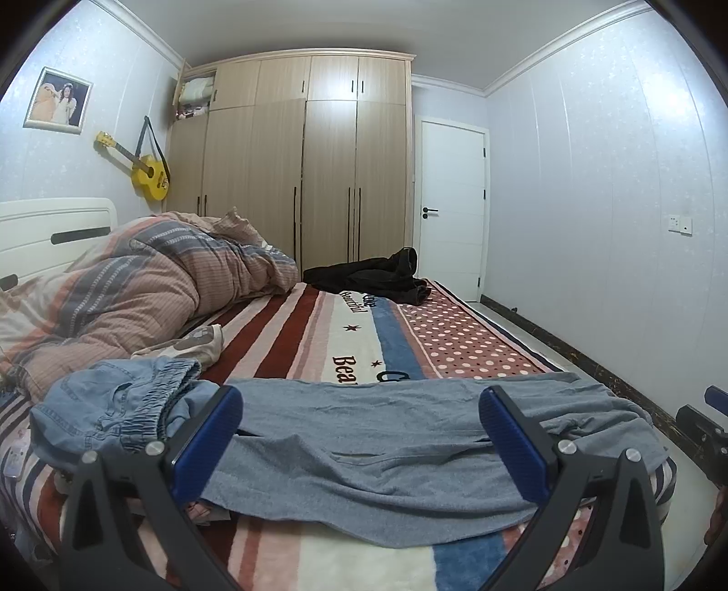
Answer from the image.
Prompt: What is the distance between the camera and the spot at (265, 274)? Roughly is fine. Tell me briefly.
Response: Estimated at 109 cm.

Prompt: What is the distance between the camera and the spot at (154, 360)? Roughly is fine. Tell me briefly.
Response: Estimated at 35 cm.

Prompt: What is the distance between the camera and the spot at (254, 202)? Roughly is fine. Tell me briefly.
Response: Estimated at 199 cm.

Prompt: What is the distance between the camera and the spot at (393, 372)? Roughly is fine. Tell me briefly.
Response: Estimated at 58 cm.

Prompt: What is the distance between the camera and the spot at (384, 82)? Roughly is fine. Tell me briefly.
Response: Estimated at 179 cm.

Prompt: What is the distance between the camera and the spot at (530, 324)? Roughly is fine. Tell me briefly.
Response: Estimated at 213 cm.

